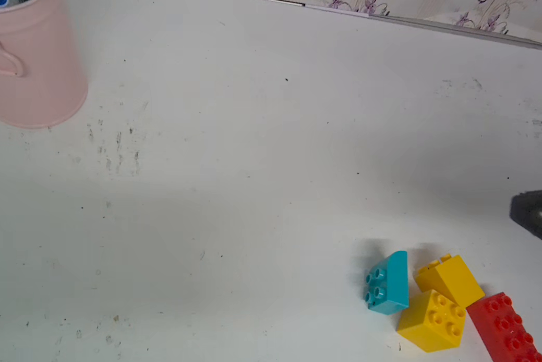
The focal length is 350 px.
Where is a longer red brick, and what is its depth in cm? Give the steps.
Location: (508, 334)
Edge pixels: (485, 347), (524, 326)
Size in pixels = sqrt((524 - 485)**2 + (347 - 326)**2) = 44 px
Physical size ~ 3.8 cm
Distance from the camera = focal length * physical size / size in pixels = 350 * 3.8 / 44 = 30.2 cm
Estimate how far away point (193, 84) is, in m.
0.393
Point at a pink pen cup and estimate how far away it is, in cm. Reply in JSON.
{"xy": [14, 54], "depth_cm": 26.2}
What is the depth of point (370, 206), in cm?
36.9
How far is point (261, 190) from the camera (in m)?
0.350
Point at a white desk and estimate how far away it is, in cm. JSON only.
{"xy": [183, 222], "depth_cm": 31.9}
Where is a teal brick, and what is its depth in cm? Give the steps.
Location: (388, 285)
Edge pixels: (366, 283), (408, 283)
Size in pixels = 408 - 366 = 42 px
Physical size ~ 3.6 cm
Distance from the camera = focal length * physical size / size in pixels = 350 * 3.6 / 42 = 30.0 cm
